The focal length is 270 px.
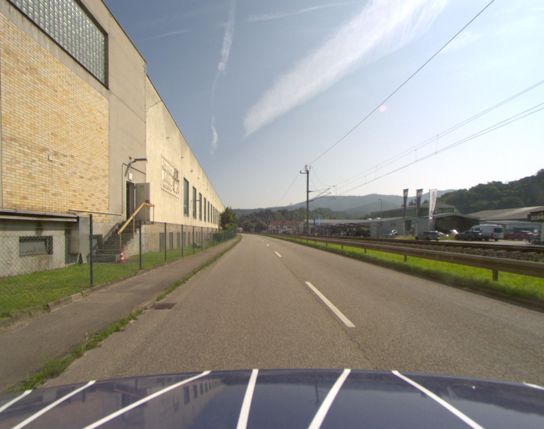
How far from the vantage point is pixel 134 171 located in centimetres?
1382

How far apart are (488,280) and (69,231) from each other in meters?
13.2

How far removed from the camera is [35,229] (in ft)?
25.3

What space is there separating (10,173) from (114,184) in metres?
4.92

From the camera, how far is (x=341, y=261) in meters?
14.1

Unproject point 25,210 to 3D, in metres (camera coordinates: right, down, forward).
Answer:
(-7.11, -0.10, 7.38)

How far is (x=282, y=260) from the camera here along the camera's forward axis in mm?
14887

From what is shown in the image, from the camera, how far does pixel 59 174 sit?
8768mm

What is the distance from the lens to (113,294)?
6.72 meters

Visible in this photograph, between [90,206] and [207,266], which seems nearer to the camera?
[90,206]

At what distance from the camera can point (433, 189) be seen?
50.1 meters

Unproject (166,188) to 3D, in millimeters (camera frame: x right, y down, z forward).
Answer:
(-8336, -2004, 20975)

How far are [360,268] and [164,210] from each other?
14872mm

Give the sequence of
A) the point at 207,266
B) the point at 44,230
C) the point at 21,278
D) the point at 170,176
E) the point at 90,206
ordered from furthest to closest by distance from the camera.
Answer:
the point at 170,176 → the point at 207,266 → the point at 90,206 → the point at 44,230 → the point at 21,278

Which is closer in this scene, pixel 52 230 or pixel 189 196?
pixel 52 230

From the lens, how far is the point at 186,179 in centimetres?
2908

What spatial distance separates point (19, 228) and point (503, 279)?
1364cm

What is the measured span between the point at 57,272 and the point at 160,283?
3547mm

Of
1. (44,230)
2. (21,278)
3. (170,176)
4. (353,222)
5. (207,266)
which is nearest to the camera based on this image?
(21,278)

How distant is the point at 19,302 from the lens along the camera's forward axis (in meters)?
5.12

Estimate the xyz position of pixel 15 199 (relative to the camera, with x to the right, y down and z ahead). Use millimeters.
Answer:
(-7122, -416, 7106)

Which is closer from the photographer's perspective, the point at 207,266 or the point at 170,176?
the point at 207,266

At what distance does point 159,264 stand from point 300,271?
5.95 metres
